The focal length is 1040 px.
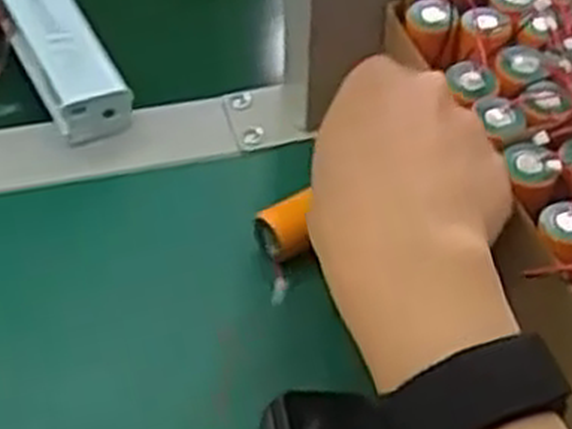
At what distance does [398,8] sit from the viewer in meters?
0.430

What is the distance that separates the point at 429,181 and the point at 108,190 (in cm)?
18.5

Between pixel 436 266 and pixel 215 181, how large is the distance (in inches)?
7.25

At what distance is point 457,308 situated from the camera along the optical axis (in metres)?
0.282

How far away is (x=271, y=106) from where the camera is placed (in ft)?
1.601

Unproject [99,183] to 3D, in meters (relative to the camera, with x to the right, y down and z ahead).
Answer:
(-0.080, -0.013, 0.461)

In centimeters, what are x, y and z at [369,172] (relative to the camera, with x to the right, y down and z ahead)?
(2.7, -1.3, 32.7)

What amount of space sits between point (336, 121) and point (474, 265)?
80 mm

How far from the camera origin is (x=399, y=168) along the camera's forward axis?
1.066ft

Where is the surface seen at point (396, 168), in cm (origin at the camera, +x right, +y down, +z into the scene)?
(3.5, -1.5, 32.5)

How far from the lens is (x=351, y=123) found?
1.128 feet

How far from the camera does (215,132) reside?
18.89 inches

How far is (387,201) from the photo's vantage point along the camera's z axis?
318 millimetres

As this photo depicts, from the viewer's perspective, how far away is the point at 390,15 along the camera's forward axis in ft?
1.418

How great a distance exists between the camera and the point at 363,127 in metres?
0.340
